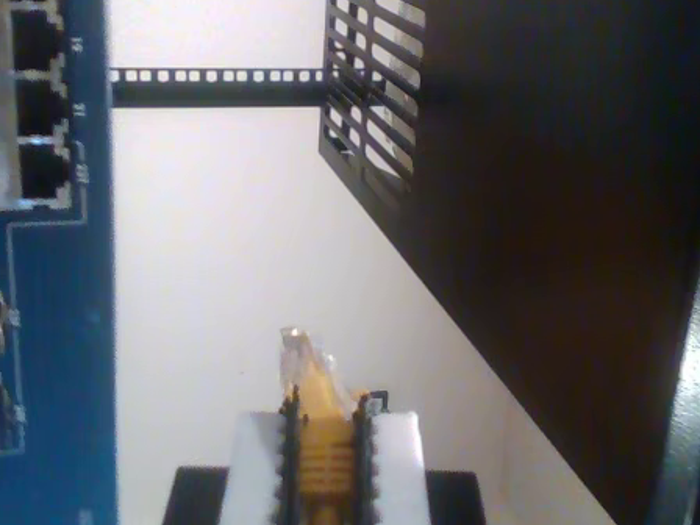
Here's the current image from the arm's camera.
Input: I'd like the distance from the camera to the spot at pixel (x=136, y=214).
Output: 8.8 ft.
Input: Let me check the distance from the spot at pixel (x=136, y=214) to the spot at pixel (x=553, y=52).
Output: Around 8.0 ft.
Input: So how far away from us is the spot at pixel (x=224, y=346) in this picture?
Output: The camera is 9.7 ft from the spot at pixel (x=224, y=346).
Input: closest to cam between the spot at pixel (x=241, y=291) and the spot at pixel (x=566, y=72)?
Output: The nearer one is the spot at pixel (x=566, y=72).
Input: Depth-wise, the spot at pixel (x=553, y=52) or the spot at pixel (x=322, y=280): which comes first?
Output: The spot at pixel (x=553, y=52) sits closer.
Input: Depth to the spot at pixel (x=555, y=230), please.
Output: I'd say 1.1 ft.
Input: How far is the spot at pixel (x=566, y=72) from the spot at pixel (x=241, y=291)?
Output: The distance is about 8.6 ft.
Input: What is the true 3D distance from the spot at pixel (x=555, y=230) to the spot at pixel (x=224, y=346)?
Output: Somewhere around 8.7 ft.
